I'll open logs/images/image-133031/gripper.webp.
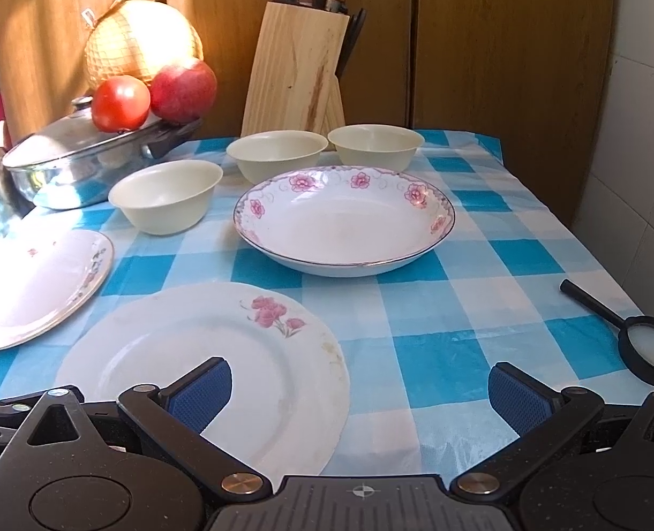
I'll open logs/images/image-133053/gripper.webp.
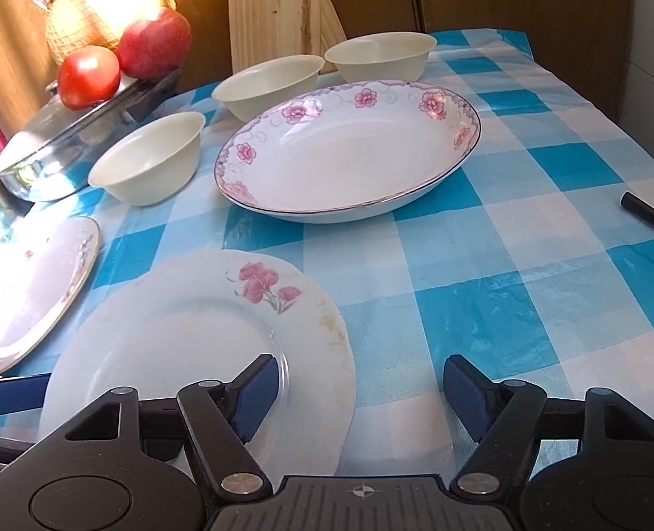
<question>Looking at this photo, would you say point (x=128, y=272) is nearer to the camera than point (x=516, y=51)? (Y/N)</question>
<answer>Y</answer>
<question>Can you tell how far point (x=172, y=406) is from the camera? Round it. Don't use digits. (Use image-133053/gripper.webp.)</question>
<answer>nine centimetres</answer>
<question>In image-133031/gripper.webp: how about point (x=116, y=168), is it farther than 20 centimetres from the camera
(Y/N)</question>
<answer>Y</answer>
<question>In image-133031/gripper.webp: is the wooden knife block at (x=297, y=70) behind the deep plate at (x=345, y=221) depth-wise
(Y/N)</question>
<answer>Y</answer>
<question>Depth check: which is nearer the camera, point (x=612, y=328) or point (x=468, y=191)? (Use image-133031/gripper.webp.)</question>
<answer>point (x=612, y=328)</answer>
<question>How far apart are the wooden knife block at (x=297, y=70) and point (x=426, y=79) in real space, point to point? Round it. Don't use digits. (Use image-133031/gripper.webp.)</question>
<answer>twenty-one centimetres</answer>
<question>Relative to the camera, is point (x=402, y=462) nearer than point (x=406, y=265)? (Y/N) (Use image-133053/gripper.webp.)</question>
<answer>Y</answer>
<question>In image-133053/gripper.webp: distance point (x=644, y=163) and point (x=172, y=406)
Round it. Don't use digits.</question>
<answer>thirty-three centimetres</answer>
